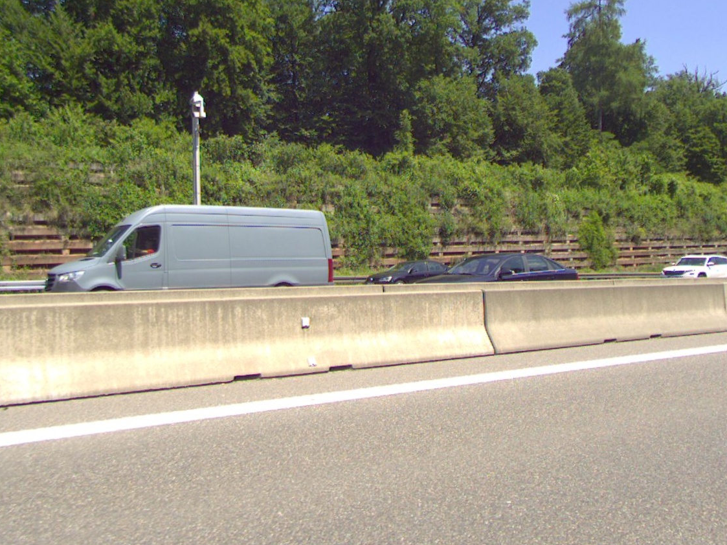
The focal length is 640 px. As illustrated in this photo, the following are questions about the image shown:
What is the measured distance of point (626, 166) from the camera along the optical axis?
175 ft

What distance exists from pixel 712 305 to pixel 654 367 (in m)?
5.17

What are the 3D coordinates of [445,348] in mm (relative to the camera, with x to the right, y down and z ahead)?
(1005, 904, 8166)

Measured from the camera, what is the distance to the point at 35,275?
22320mm

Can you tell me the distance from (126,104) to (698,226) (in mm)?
47306

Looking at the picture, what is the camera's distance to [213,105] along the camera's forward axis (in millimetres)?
48537

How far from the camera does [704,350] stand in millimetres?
9379

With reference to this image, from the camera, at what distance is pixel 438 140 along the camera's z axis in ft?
197

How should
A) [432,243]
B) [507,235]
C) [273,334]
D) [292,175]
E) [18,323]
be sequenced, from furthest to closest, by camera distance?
1. [507,235]
2. [432,243]
3. [292,175]
4. [273,334]
5. [18,323]

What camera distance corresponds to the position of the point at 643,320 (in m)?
10.8

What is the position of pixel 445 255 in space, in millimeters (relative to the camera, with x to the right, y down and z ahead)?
(4892, -993, 39686)

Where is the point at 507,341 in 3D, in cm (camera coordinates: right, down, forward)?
(190, 87, 885)

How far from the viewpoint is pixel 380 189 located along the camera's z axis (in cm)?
3757

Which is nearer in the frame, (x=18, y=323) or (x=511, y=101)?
(x=18, y=323)

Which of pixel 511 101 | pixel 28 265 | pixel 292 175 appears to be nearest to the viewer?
pixel 28 265

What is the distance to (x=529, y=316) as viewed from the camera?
936 centimetres

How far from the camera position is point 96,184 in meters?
27.8

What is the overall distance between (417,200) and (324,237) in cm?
2326

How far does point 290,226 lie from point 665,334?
28.1 feet

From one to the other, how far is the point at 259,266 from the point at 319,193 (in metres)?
20.3

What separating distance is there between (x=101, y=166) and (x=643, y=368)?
26.1 meters

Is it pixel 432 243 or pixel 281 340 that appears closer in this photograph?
pixel 281 340
